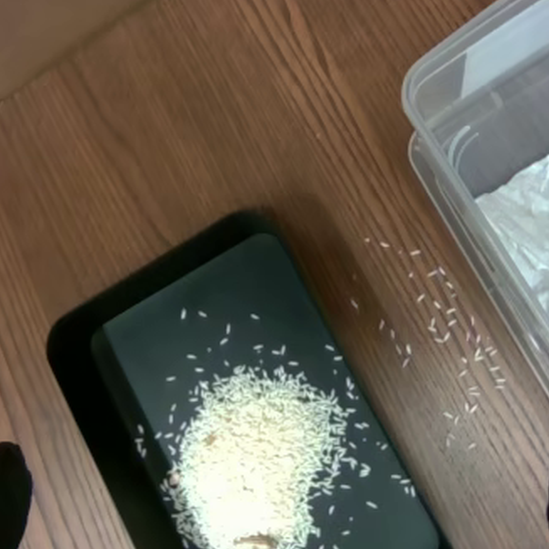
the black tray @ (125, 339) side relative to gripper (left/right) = left
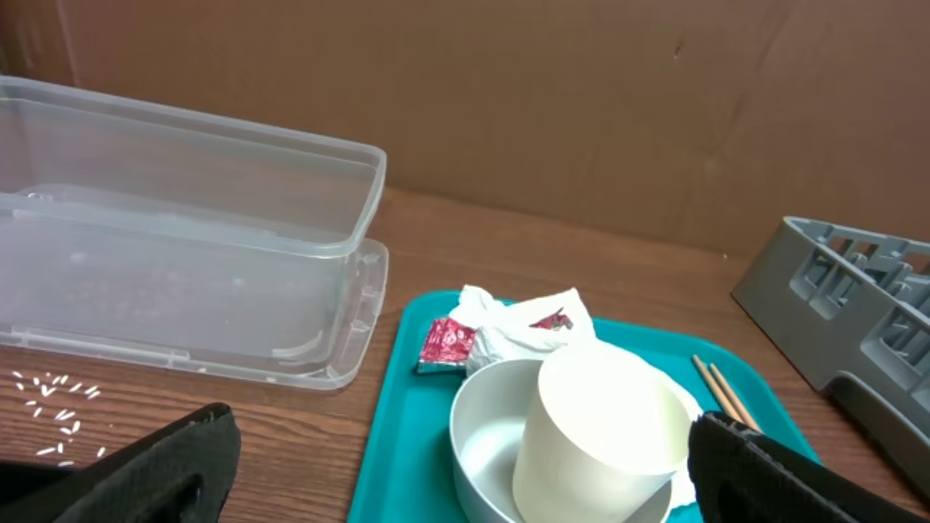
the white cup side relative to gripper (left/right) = right
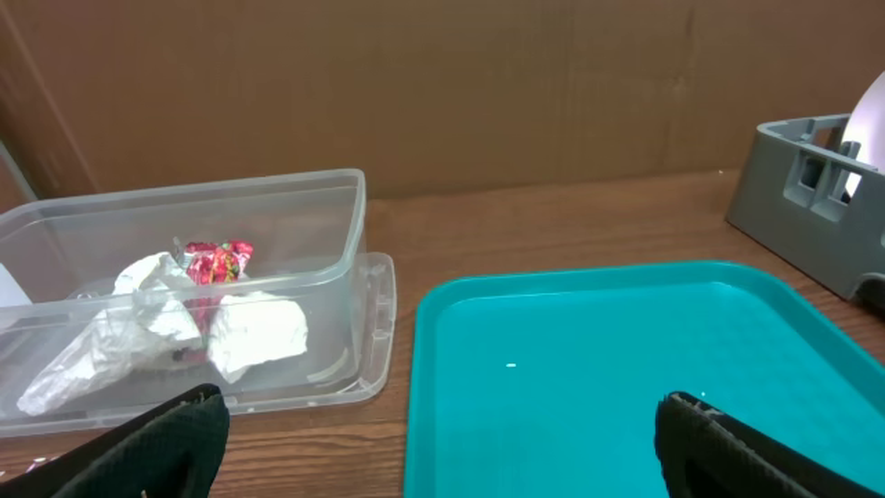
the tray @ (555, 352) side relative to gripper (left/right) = right
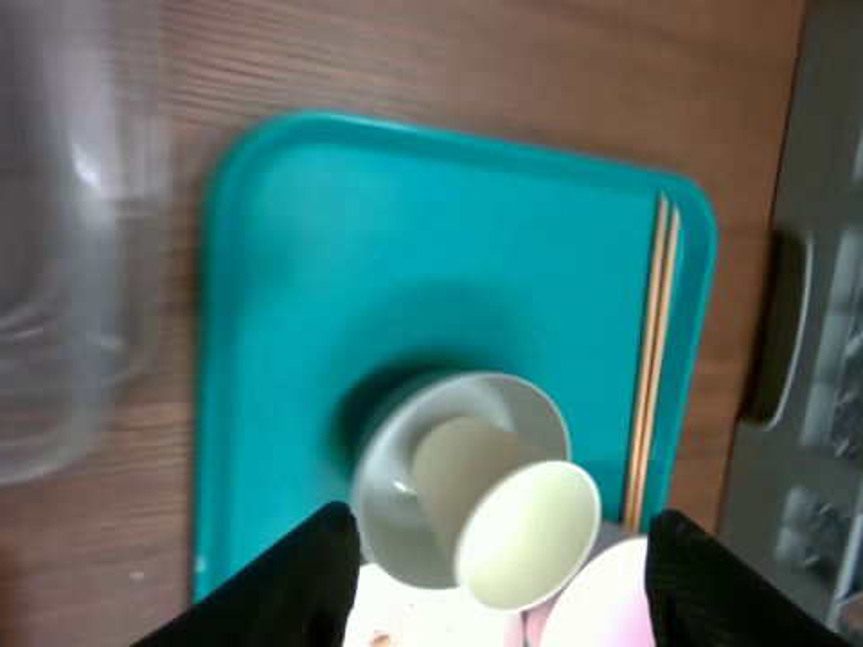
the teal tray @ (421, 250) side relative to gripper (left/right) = left
